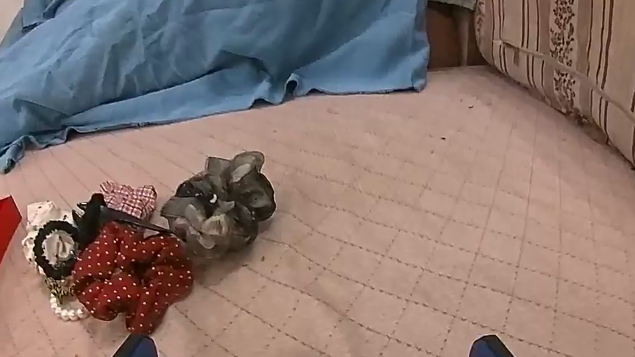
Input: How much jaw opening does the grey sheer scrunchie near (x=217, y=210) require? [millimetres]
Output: 91
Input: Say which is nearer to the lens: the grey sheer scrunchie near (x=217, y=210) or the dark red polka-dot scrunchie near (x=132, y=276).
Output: dark red polka-dot scrunchie
